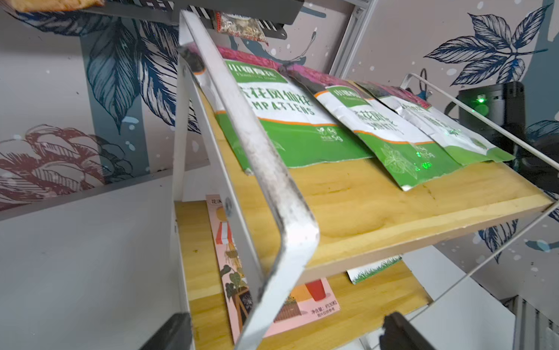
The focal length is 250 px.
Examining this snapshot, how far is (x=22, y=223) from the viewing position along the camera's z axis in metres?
0.402

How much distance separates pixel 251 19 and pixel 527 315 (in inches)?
33.29

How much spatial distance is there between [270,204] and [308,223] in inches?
0.52

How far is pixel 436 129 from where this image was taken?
0.781 feet

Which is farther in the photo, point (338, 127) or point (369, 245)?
point (338, 127)

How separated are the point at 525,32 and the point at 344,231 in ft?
2.260

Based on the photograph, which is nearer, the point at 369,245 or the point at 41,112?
the point at 369,245

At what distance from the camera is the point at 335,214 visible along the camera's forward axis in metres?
0.126

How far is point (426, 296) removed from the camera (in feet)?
1.060

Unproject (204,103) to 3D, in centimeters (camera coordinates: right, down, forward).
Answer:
(-4.4, -3.9, 15.2)

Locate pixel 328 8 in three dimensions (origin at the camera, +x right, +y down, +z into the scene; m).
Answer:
(0.133, -0.420, 0.685)

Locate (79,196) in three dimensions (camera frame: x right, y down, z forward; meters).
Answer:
(-0.365, 0.037, 0.473)

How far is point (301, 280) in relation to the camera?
0.351ft

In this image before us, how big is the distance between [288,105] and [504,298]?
83.1cm

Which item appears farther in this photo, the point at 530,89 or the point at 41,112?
the point at 530,89

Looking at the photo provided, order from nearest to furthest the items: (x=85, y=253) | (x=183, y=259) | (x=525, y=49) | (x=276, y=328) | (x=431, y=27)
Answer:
1. (x=276, y=328)
2. (x=183, y=259)
3. (x=85, y=253)
4. (x=525, y=49)
5. (x=431, y=27)

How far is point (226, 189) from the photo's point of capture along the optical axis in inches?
4.64

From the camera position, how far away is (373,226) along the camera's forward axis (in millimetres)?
127

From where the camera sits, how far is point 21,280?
34.8cm

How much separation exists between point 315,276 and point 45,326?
395mm

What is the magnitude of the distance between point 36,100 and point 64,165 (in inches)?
4.50

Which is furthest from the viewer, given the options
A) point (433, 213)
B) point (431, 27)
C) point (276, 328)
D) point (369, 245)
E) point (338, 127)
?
point (431, 27)

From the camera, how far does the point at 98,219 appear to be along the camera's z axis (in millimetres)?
444
